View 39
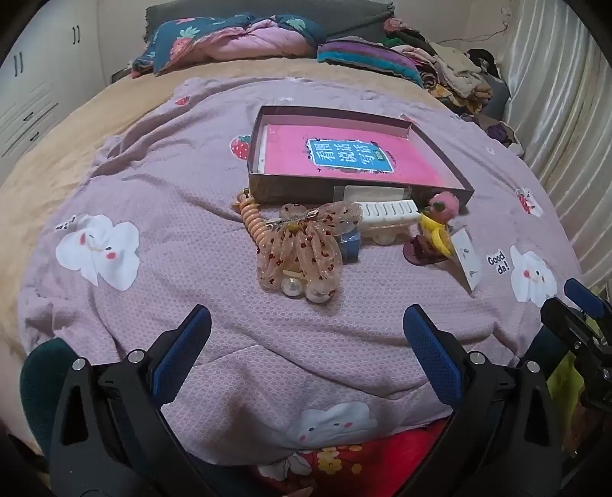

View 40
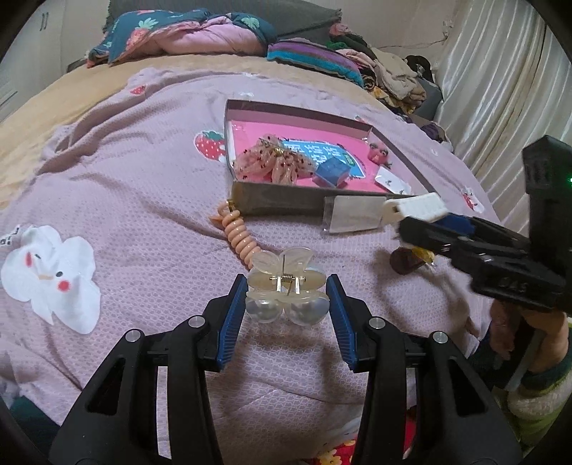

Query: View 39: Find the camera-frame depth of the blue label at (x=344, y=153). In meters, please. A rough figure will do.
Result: 0.34 meters
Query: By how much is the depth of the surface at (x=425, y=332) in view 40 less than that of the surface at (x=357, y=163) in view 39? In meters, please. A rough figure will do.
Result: 0.16 meters
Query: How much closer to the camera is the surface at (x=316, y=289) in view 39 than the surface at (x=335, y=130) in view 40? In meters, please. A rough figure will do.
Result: 0.23 meters
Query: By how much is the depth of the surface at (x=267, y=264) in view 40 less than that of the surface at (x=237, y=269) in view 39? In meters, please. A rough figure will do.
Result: 0.09 meters
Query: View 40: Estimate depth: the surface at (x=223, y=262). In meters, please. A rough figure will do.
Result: 0.17 meters
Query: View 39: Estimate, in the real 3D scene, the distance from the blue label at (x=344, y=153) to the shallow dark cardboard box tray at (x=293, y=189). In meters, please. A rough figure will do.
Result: 0.14 meters
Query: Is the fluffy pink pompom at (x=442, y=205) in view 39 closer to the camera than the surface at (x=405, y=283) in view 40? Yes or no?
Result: no
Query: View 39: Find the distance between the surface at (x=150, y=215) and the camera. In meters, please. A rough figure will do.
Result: 0.23 meters
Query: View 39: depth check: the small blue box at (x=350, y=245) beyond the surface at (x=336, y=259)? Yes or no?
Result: yes
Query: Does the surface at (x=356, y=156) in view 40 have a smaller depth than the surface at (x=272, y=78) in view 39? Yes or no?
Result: yes
